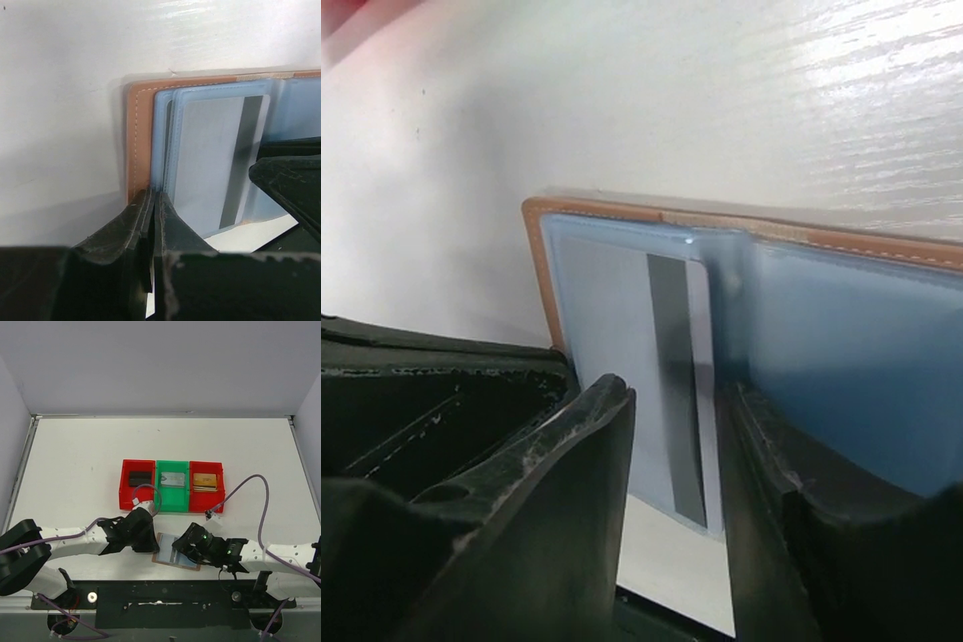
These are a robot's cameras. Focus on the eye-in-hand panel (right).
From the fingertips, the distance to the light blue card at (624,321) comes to 2.7 cm.
